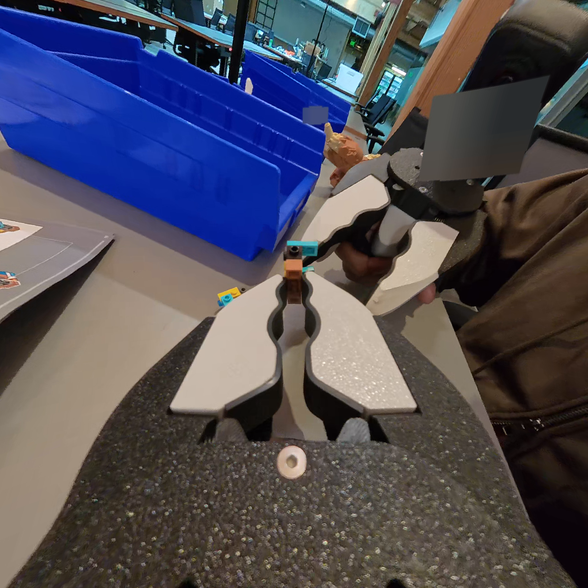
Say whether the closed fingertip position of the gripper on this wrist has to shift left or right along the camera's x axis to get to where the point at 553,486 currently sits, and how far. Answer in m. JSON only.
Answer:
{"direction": "right", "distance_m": 0.215}

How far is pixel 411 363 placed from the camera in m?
0.08

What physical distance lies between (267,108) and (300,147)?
0.07 meters

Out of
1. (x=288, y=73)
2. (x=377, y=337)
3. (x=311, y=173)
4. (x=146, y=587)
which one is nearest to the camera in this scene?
(x=146, y=587)

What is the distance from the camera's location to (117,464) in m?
0.05

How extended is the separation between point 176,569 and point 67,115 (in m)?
0.30

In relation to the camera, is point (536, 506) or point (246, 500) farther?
point (536, 506)

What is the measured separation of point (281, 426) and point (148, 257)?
0.18 metres

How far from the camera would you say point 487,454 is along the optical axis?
0.05 metres

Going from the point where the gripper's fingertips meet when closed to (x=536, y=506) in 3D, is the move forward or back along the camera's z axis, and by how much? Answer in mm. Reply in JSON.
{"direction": "forward", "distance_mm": 65}

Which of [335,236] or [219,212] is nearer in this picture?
[335,236]

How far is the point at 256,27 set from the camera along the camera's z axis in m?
4.83

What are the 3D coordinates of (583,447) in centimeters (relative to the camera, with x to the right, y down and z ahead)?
(22.9, 12.2, 19.5)

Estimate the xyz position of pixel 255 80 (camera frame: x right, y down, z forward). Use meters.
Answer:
(-0.112, -0.629, 0.725)

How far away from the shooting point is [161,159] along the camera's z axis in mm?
206

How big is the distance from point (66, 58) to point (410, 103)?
165.1 centimetres

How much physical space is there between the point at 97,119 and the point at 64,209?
8.2 centimetres

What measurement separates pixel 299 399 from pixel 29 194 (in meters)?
0.29

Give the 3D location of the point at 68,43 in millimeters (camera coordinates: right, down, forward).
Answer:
(-236, -261, 257)

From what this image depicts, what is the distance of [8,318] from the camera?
0.15 meters

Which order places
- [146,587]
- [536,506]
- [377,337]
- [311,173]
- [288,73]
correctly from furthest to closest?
1. [288,73]
2. [311,173]
3. [536,506]
4. [377,337]
5. [146,587]

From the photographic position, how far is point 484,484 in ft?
0.16

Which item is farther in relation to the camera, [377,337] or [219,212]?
[219,212]

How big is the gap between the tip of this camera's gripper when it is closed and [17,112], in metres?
0.29

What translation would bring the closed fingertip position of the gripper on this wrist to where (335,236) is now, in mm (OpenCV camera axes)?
(28, -27, 14)

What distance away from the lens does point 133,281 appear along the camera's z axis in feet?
0.64

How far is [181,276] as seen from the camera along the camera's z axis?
215 mm
